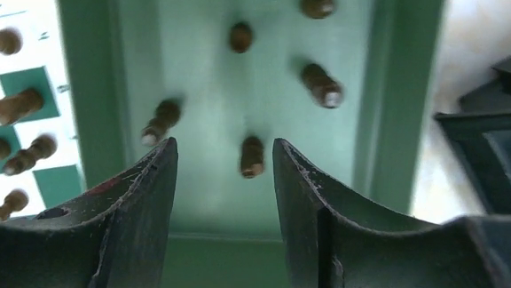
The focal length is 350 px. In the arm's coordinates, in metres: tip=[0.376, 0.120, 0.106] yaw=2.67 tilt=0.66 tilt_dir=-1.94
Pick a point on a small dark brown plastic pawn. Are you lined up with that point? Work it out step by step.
Small dark brown plastic pawn: at (326, 91)
Spot straight below the gripper: (237, 101)
Error right in the image ≈ 0.048 m
Error up in the image ≈ 0.018 m
Image right, in the arm's axes = (cos(yaw), sin(yaw)) = (cos(2.67), sin(2.67)) = (-0.891, 0.454)
Image up, in the arm's axes = (-sin(yaw), cos(yaw)) = (-0.454, -0.891)
Move = error right × image right + error up × image up = 0.048 × (-0.891, 0.454) + 0.018 × (-0.454, -0.891) = (-0.051, 0.006) m
Target = tip + move = (0.376, 0.120) + (-0.051, 0.006) = (0.325, 0.126) m
Length of the move = √((-0.051)² + 0.006²) = 0.051 m
Lined up (within 0.02 m)? 0.051 ≥ 0.02, so no
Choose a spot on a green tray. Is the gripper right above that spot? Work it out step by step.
Green tray: at (146, 25)
Spot straight below the gripper: (237, 101)
Error right in the image ≈ -0.059 m
Error up in the image ≈ 0.050 m
Image right, in the arm's axes = (cos(yaw), sin(yaw)) = (cos(2.67), sin(2.67)) = (-0.891, 0.454)
Image up, in the arm's axes = (-sin(yaw), cos(yaw)) = (-0.454, -0.891)
Move = error right × image right + error up × image up = -0.059 × (-0.891, 0.454) + 0.050 × (-0.454, -0.891) = (0.030, -0.071) m
Target = tip + move = (0.376, 0.120) + (0.030, -0.071) = (0.406, 0.049) m
Length of the move = √(0.030² + (-0.071)²) = 0.077 m
Lined up (within 0.02 m)? 0.077 ≥ 0.02, so no
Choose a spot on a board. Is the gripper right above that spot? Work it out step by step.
Board: at (24, 7)
Spot straight below the gripper: (237, 101)
Error right in the image ≈ -0.141 m
Error up in the image ≈ 0.061 m
Image right, in the arm's axes = (cos(yaw), sin(yaw)) = (cos(2.67), sin(2.67)) = (-0.891, 0.454)
Image up, in the arm's axes = (-sin(yaw), cos(yaw)) = (-0.454, -0.891)
Move = error right × image right + error up × image up = -0.141 × (-0.891, 0.454) + 0.061 × (-0.454, -0.891) = (0.098, -0.118) m
Target = tip + move = (0.376, 0.120) + (0.098, -0.118) = (0.474, 0.002) m
Length of the move = √(0.098² + (-0.118)²) = 0.153 m
Lined up (within 0.02 m)? 0.153 ≥ 0.02, so no
